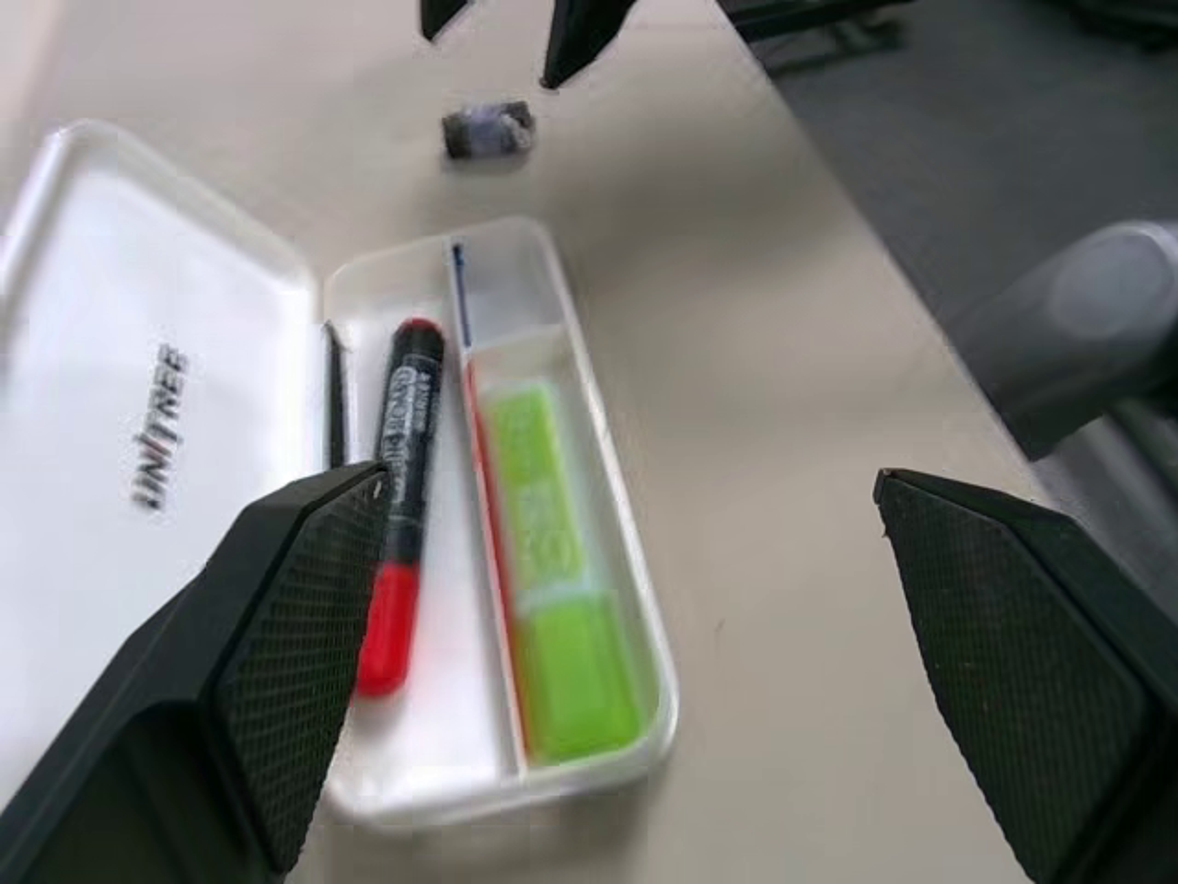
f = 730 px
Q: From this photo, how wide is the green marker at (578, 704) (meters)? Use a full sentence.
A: The breadth of the green marker at (578, 704) is about 0.025 m.
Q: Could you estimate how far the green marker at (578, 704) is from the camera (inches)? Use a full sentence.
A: The estimated depth of the green marker at (578, 704) from the camera is 7.1 in.
